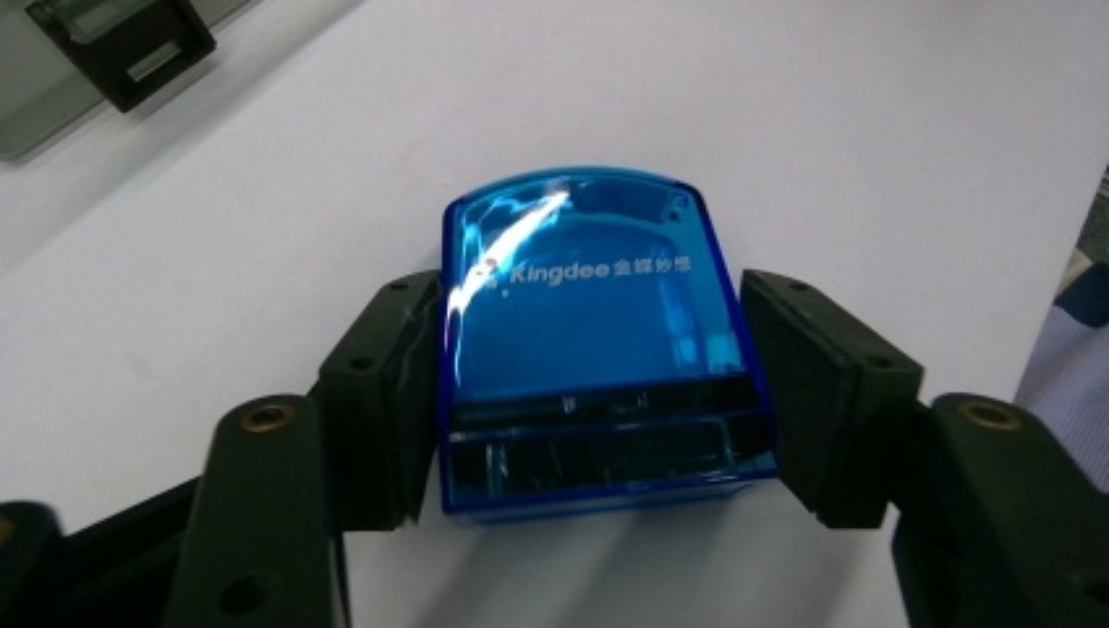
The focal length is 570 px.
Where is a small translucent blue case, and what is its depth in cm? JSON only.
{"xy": [605, 406], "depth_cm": 8.1}
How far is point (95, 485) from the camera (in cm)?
9.8
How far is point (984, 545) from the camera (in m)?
0.052
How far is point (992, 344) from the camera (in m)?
0.115
